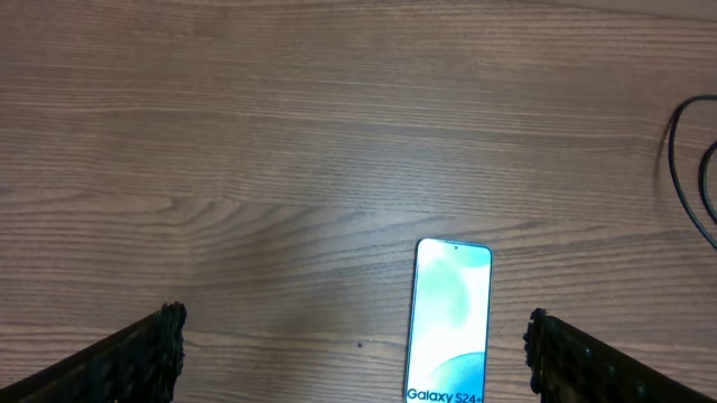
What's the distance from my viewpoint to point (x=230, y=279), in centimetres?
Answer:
Somewhere near 34.2 cm.
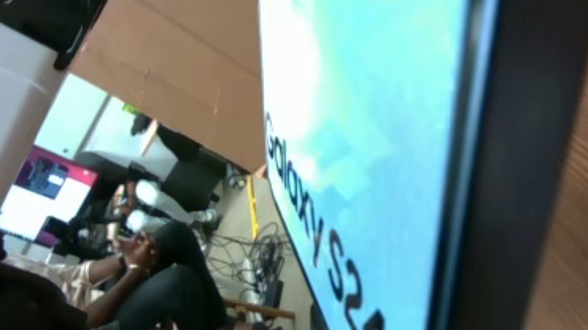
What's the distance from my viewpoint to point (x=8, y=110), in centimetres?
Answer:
Somewhere near 22.8 cm.
